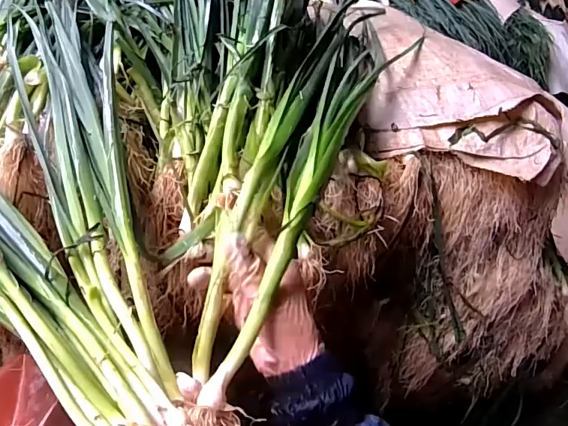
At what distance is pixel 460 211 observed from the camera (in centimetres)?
54.5

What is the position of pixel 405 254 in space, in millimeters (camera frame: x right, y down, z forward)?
(151, 50, 556)

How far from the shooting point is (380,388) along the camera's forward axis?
0.643 m

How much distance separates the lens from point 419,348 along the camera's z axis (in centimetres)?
58.5

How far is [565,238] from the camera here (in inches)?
57.41

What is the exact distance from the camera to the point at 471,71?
60.8cm

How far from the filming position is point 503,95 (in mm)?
555

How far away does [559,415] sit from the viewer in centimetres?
106.1

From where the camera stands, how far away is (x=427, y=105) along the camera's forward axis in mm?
562

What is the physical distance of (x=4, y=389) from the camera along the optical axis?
0.413 metres

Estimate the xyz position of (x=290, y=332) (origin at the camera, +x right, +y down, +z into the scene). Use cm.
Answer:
(0.6, 8.6, 32.7)
